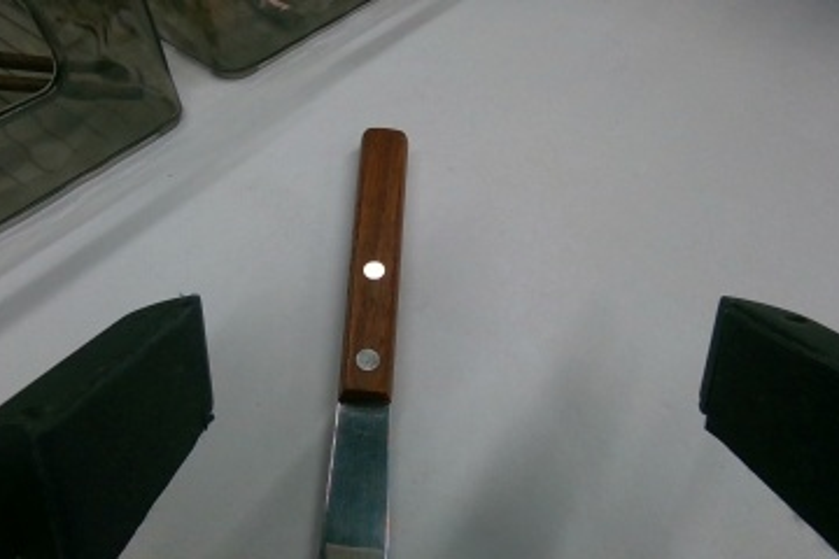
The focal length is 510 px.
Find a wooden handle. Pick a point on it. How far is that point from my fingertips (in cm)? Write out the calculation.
Where the fingertips would meet: pixel (453, 313), depth ≈ 11.4 cm
Wooden handle: pixel (378, 234), depth ≈ 15.0 cm
Forward = object depth - fingertip depth = 15.0 - 11.4 = 3.6 cm
Right of the fingertips ≈ -1.9 cm
Down from the fingertips ≈ -2.1 cm
Distance = √(forward² + right² + down²) = √(3.6² + (-1.9)² + (-2.1)²) = 4.6 cm
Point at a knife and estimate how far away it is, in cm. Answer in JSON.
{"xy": [357, 511], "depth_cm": 11.3}
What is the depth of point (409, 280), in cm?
15.5
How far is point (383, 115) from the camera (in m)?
0.200
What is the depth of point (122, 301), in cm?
14.4
